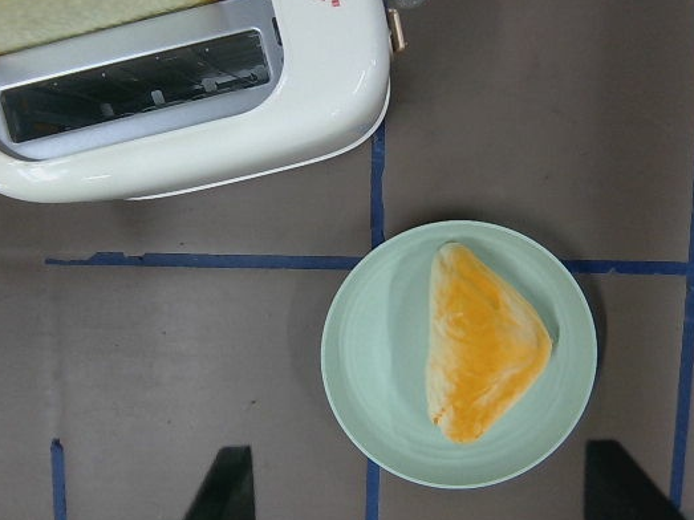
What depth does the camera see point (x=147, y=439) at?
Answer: About 19.2 inches
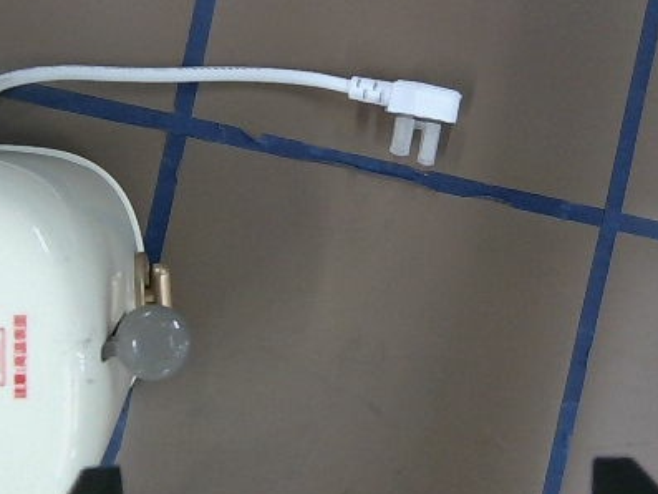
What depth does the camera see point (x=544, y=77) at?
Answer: About 15.9 inches
